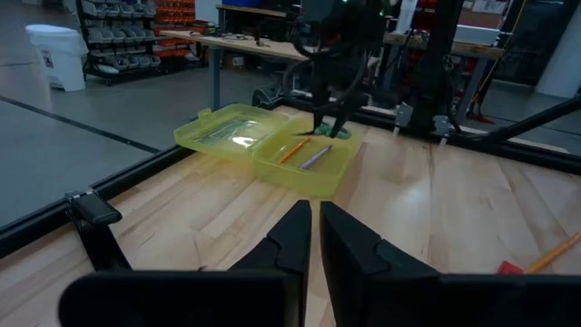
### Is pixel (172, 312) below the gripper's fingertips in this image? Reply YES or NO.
YES.

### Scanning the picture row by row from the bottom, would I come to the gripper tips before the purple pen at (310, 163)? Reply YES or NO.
YES.

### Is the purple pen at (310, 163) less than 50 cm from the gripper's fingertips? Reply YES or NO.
YES.

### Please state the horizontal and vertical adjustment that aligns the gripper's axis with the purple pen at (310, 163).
1.8 cm right; 11.2 cm down.

